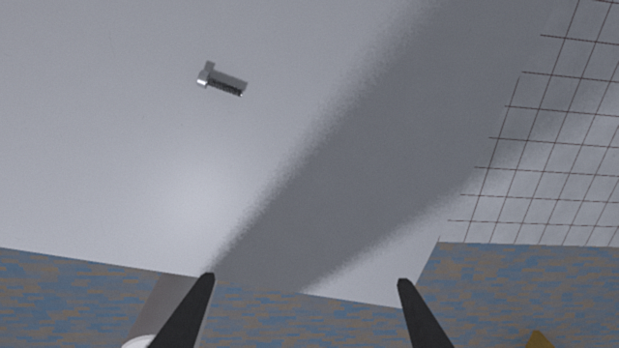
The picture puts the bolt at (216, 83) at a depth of 26 centimetres.
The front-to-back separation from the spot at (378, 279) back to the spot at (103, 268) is 92 centimetres.
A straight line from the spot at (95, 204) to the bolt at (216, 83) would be 18 centimetres long.
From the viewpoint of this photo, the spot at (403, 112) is 30 centimetres away.
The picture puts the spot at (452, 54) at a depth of 28 centimetres.
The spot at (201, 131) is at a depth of 28 centimetres.
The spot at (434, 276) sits 148 centimetres from the camera.
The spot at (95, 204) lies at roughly 30 centimetres from the camera.
